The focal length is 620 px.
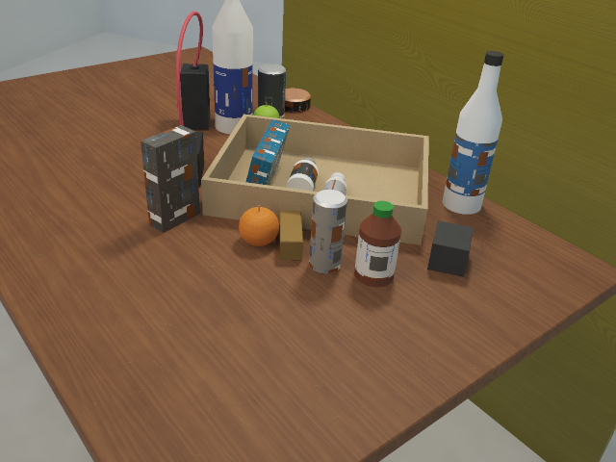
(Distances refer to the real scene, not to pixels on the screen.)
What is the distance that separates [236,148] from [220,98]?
176mm

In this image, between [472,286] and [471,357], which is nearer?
[471,357]

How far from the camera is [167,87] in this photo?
1.66 m

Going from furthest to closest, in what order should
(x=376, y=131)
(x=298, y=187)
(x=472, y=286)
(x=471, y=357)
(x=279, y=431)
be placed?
(x=376, y=131), (x=298, y=187), (x=472, y=286), (x=471, y=357), (x=279, y=431)

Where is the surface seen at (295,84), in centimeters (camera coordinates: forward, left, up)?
(218.6, 4.5, 51.3)

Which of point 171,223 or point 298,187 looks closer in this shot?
point 171,223

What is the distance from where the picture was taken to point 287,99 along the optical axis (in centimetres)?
154.9

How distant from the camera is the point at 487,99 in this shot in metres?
1.09

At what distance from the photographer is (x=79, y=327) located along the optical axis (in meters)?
0.89

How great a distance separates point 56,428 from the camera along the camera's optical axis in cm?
181.1

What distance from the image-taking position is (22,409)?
6.107ft

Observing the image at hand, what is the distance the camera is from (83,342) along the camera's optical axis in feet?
2.84

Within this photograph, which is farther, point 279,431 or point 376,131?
point 376,131

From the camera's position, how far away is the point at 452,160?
117.3 cm

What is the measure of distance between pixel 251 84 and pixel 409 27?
1.779ft

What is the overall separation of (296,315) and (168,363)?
202 millimetres

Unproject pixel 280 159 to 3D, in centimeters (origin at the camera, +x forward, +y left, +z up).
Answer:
(134.7, 5.9, 15.5)

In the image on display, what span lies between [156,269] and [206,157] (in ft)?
1.31

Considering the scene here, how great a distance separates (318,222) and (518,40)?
0.80 metres

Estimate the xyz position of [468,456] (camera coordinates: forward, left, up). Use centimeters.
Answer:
(180.6, -46.3, -65.2)

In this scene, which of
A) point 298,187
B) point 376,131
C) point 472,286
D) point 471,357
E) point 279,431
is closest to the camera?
point 279,431

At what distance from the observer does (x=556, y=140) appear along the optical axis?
145.6 centimetres

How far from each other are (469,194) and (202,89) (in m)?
0.63
